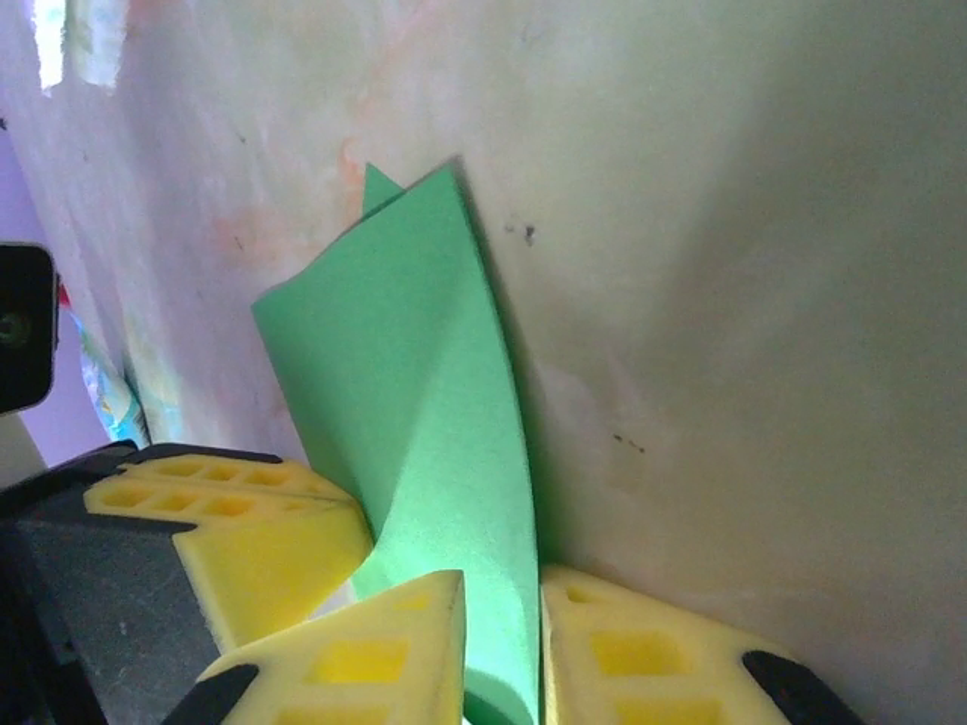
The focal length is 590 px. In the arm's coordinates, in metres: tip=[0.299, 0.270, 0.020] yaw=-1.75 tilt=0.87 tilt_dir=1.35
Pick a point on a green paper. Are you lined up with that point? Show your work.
Green paper: at (384, 343)
Where the gripper would land if lowered vertically: (522, 578)
Offset right in the picture ≈ -0.036 m
Offset up in the picture ≈ 0.031 m
Picture right, in the arm's axes = (cos(yaw), sin(yaw)) = (cos(-1.75), sin(-1.75)) = (-0.178, -0.984)
Picture up, in the arm's axes = (-sin(yaw), cos(yaw)) = (0.984, -0.178)
Move = offset right * picture right + offset up * picture up = -0.036 * (-0.178, -0.984) + 0.031 * (0.984, -0.178) = (0.037, 0.030) m
Target = tip + move = (0.299, 0.270) + (0.037, 0.030) = (0.336, 0.300) m
Distance to move = sqrt(0.037^2 + 0.030^2) = 0.048 m
Lined up (within 0.02 m)? 0.048 >= 0.02, so no
